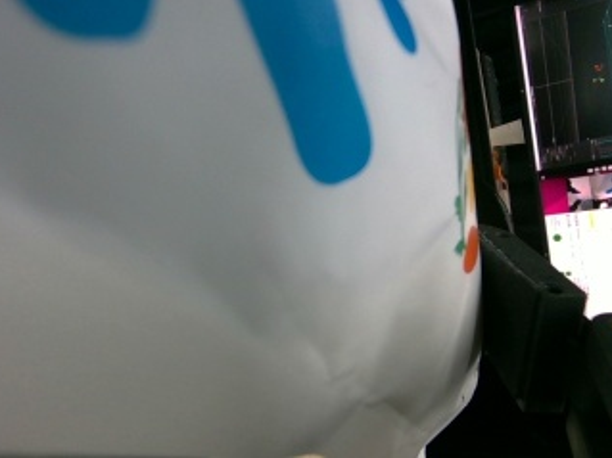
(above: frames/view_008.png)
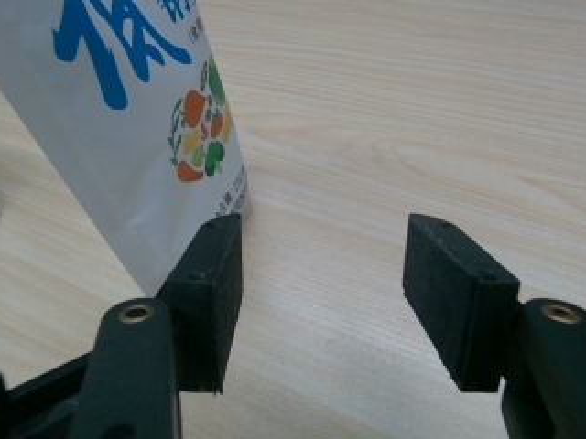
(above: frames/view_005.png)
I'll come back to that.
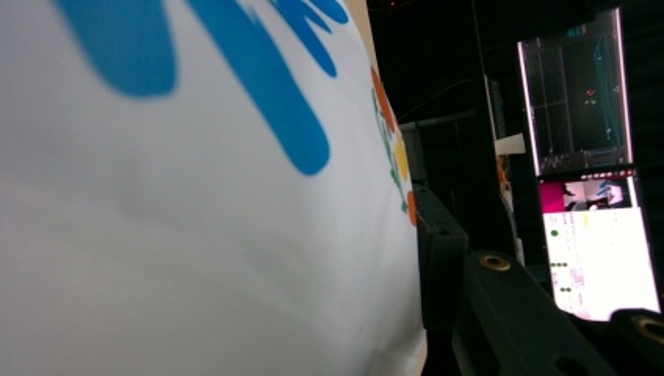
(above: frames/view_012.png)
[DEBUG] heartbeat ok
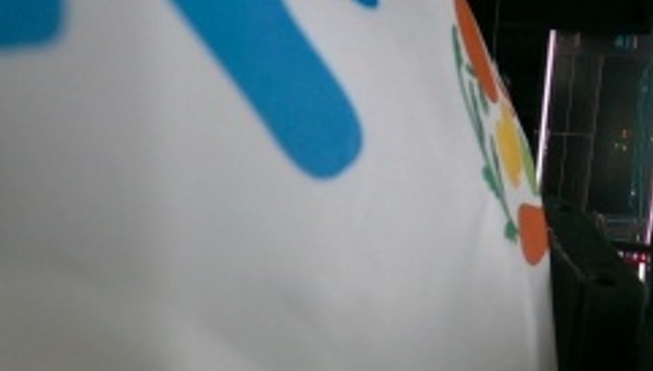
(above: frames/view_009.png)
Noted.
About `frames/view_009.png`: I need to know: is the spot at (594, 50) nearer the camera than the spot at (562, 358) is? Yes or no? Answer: no
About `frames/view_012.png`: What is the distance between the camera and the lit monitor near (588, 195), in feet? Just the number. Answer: 4.0
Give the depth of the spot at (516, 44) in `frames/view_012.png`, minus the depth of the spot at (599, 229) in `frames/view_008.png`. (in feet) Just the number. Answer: -1.1
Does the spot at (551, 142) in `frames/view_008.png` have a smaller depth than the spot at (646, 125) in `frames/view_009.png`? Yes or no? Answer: no
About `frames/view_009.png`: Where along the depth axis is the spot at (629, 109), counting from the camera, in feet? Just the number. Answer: 4.1
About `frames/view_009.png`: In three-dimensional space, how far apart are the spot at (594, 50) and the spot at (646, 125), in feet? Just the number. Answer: 0.7
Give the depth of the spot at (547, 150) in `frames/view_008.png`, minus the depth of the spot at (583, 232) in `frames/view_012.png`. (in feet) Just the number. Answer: 0.7
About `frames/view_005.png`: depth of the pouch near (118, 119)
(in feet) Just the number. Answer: 0.4
